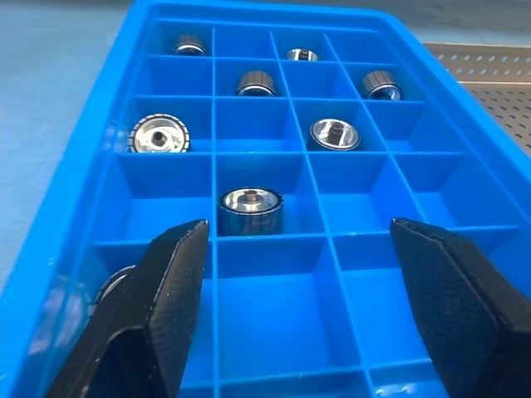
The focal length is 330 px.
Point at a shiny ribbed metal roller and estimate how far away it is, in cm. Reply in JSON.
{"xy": [378, 84], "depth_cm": 25.7}
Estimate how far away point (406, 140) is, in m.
0.252
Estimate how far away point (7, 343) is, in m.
0.087
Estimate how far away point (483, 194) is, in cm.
18.5
